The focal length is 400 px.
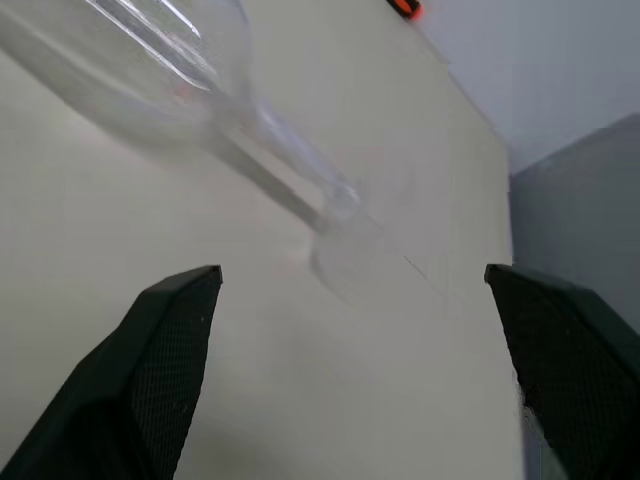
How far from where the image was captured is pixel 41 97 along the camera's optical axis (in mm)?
149

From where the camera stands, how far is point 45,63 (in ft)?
0.507

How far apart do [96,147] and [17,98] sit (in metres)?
0.029

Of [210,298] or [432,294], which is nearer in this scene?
[210,298]

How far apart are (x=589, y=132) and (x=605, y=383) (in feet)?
2.257

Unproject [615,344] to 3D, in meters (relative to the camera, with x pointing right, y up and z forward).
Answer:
(0.047, -0.016, 0.062)

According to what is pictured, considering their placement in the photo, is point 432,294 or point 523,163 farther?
point 523,163

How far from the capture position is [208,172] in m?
0.187

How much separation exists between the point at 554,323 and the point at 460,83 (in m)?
0.613

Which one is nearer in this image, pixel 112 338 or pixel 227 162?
pixel 112 338

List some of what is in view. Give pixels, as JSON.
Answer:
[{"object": "wine glass", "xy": [190, 60]}]

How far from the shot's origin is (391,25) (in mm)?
509

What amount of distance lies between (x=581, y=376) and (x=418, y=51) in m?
0.562

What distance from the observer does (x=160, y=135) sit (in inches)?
6.91

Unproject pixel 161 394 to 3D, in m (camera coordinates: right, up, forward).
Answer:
(-0.025, -0.026, 0.066)

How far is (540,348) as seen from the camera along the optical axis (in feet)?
0.257

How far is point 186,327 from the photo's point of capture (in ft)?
0.256

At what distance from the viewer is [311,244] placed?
0.709ft
